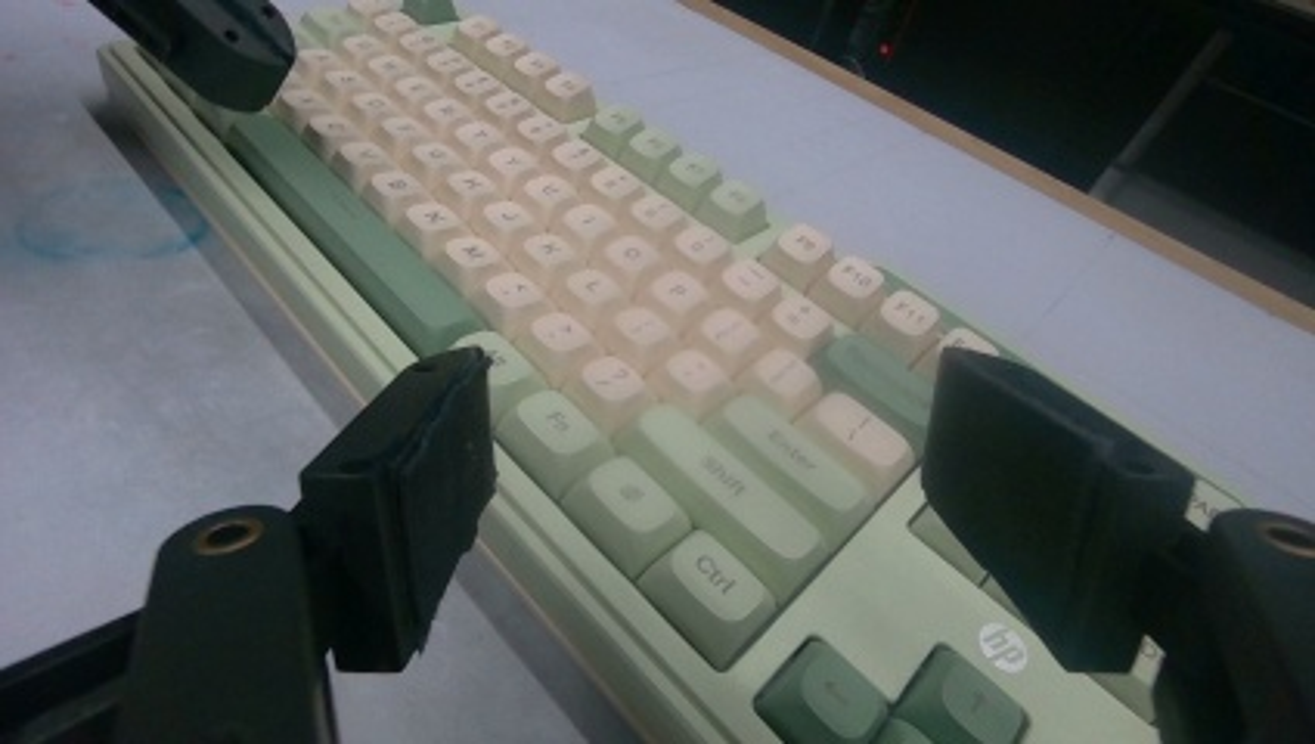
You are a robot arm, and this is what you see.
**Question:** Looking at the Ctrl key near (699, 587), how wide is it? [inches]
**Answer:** 0.8

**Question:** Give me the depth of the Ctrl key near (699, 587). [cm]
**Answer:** 12.6

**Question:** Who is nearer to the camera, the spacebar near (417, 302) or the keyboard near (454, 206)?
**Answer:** spacebar

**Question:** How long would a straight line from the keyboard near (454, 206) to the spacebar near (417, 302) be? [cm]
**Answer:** 4.8

